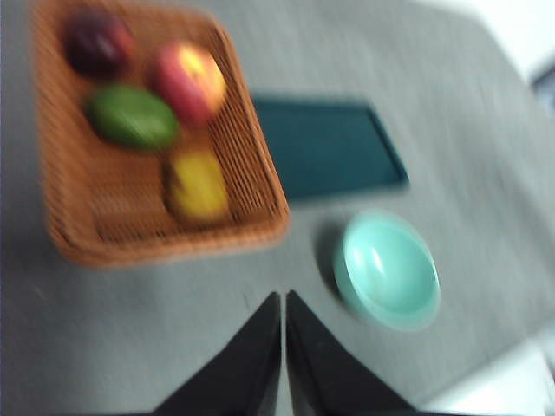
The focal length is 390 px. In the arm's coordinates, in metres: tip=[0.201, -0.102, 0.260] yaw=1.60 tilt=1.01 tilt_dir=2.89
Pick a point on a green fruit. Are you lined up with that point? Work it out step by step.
Green fruit: at (133, 117)
Spot straight below the gripper: (160, 407)
Error right in the picture ~ -0.073 m
Error up in the picture ~ 0.225 m
Picture right, in the arm's axes = (cos(yaw), sin(yaw)) = (cos(1.60), sin(1.60)) = (-0.029, 1.000)
Picture up, in the arm's axes = (-sin(yaw), cos(yaw)) = (-1.000, -0.029)
Move = error right * picture right + error up * picture up = -0.073 * (-0.029, 1.000) + 0.225 * (-1.000, -0.029) = (-0.223, -0.080) m
Goal = tip + move = (0.201, -0.102) + (-0.223, -0.080) = (-0.022, -0.182) m
Length of the move = sqrt((-0.223)**2 + (-0.080)**2) = 0.237 m
Lined up (within 0.02 m)? 0.237 >= 0.02, so no
